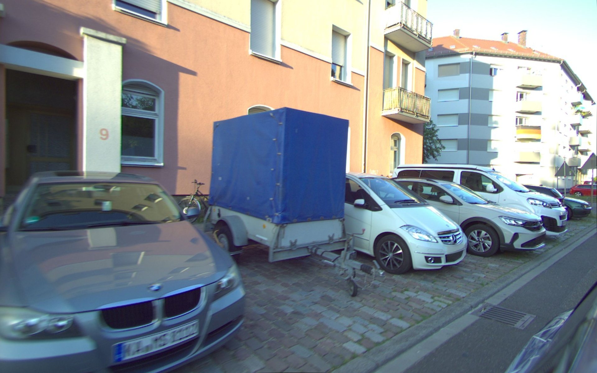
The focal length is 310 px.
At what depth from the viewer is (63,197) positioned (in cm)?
435

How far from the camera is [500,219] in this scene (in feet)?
19.9

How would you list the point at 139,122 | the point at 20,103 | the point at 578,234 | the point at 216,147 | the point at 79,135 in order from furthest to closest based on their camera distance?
the point at 139,122 → the point at 578,234 → the point at 20,103 → the point at 79,135 → the point at 216,147

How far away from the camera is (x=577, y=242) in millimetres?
7998

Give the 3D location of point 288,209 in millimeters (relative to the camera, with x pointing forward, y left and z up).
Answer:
(4216, 81, -351)

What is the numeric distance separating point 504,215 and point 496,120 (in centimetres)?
3618

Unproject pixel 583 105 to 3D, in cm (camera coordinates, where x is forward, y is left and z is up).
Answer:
(4118, -3849, 989)

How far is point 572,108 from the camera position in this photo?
41.5 metres

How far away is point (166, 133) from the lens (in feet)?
26.4

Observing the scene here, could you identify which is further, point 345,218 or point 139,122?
point 139,122

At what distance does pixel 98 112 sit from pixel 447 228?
7449 mm

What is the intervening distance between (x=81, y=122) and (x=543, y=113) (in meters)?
45.5

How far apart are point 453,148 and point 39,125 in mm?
37345

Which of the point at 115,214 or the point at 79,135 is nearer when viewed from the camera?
the point at 115,214

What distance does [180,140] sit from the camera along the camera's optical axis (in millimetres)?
8322

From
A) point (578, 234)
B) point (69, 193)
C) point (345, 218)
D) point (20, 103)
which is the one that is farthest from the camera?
point (578, 234)

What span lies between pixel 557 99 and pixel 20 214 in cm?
4872

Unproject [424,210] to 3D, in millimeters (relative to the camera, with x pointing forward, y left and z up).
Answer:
(5236, -2209, -450)

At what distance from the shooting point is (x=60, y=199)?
14.2 feet

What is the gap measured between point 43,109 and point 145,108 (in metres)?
2.71

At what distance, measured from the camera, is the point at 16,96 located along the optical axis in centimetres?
780

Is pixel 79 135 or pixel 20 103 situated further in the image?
pixel 20 103

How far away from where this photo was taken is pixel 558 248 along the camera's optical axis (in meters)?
7.02
